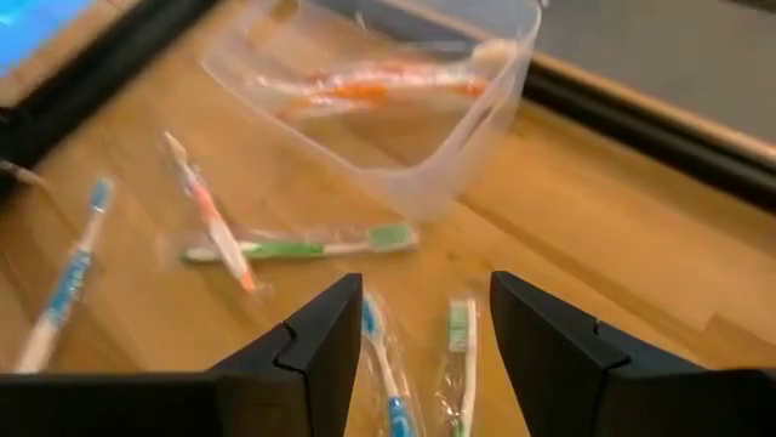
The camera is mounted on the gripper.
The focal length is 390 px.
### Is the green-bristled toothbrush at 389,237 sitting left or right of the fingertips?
Left

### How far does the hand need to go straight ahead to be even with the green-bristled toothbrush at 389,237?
Approximately 14.2 centimeters

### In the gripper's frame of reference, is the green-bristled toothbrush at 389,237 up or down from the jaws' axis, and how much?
Down by 4.7 centimeters

